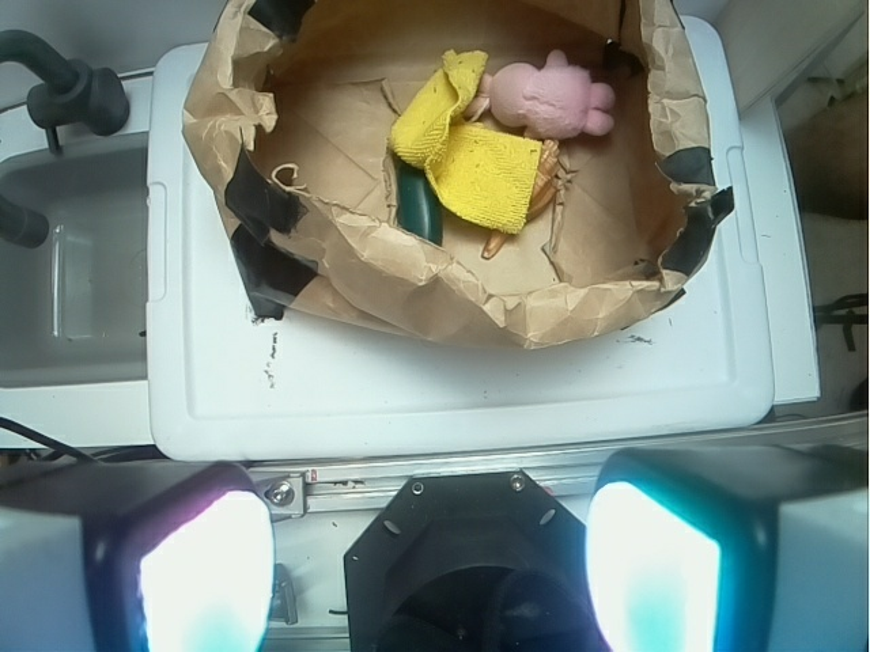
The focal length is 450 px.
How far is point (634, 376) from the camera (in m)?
0.27
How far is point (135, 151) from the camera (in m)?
0.30
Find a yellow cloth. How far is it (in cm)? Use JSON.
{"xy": [464, 152], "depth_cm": 26.5}
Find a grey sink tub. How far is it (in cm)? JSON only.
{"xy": [76, 272], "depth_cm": 30.1}
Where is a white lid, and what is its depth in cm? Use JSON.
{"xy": [449, 389], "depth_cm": 27.4}
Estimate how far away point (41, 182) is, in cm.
30.3
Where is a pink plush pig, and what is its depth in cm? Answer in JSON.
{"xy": [545, 97], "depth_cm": 25.6}
